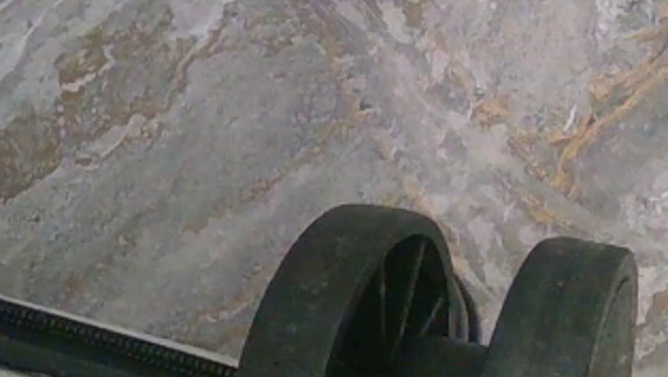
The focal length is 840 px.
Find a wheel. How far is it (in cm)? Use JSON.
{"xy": [366, 282], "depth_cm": 10.1}
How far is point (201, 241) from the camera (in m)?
0.294
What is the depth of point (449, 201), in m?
0.289
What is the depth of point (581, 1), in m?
0.297
